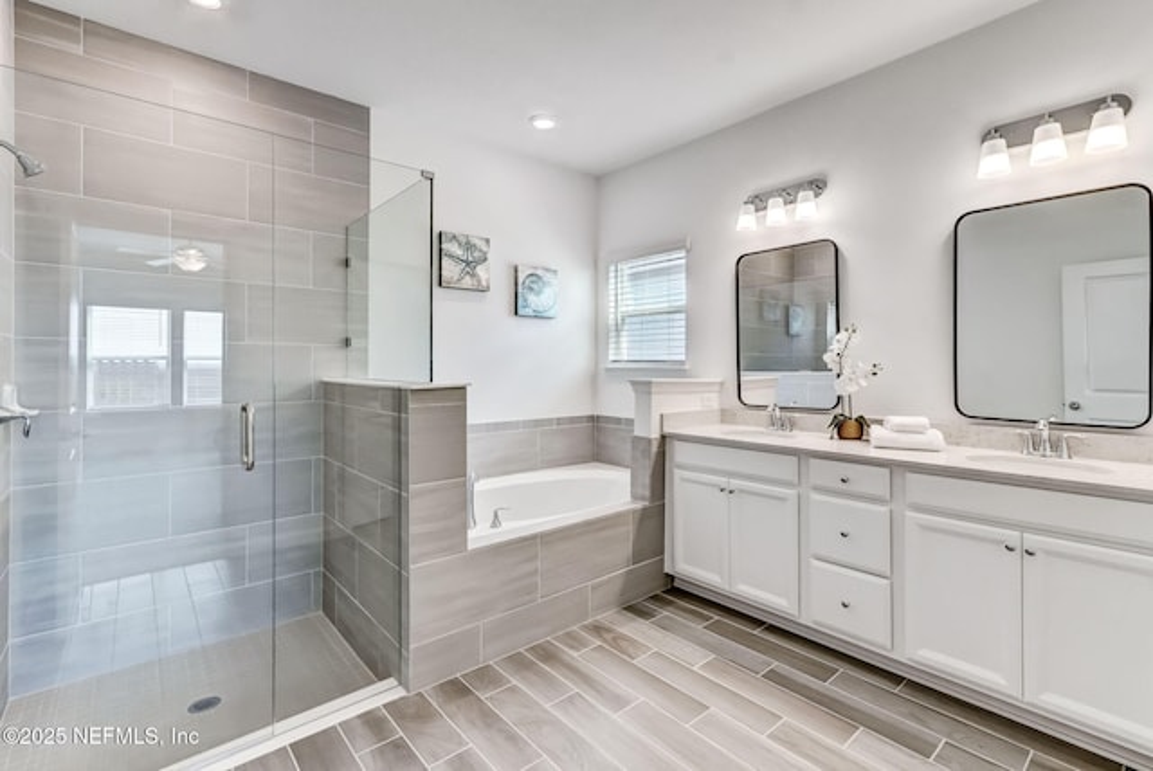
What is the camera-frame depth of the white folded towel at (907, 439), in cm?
225.7
